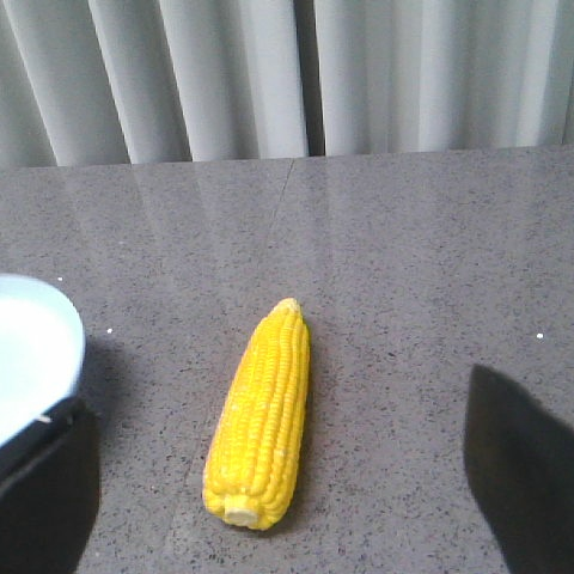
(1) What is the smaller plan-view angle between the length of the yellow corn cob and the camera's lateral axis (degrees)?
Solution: 78 degrees
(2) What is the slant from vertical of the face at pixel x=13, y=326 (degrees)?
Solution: 9 degrees
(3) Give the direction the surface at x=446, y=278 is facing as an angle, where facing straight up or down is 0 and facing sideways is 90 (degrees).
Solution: 0 degrees
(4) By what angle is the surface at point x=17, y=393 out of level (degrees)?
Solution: 2 degrees
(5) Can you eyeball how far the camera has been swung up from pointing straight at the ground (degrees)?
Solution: 55 degrees
